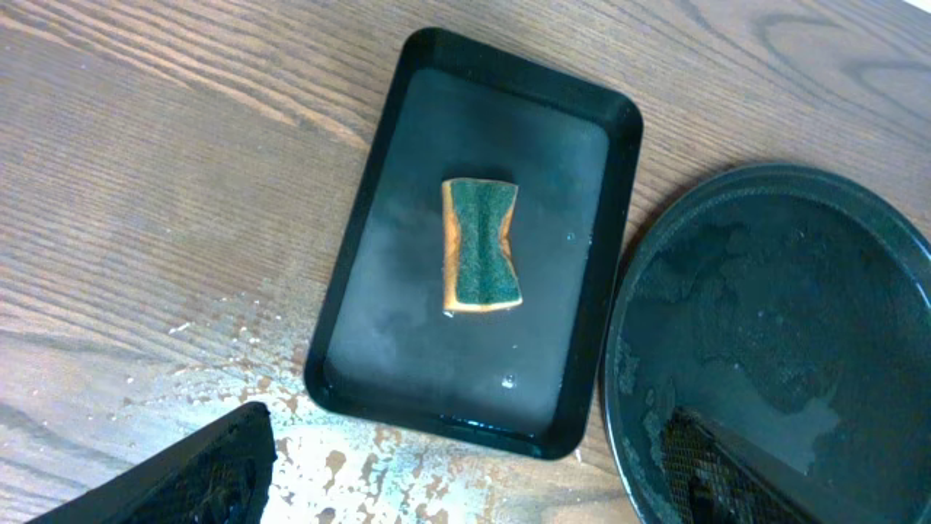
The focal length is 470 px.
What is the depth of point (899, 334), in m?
0.42
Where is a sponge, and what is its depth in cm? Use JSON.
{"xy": [480, 277], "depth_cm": 32.3}
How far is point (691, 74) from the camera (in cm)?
41.7
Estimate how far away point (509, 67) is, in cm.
35.0
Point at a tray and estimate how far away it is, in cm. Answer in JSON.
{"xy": [480, 379], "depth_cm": 34.3}
